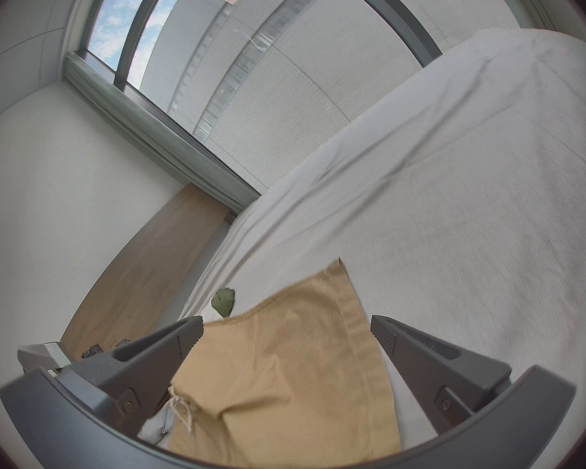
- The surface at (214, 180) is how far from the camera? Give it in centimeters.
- 117.1cm
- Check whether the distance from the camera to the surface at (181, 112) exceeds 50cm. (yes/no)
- yes
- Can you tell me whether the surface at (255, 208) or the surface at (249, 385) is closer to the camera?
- the surface at (249, 385)
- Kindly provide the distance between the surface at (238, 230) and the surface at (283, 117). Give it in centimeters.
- 71.3cm
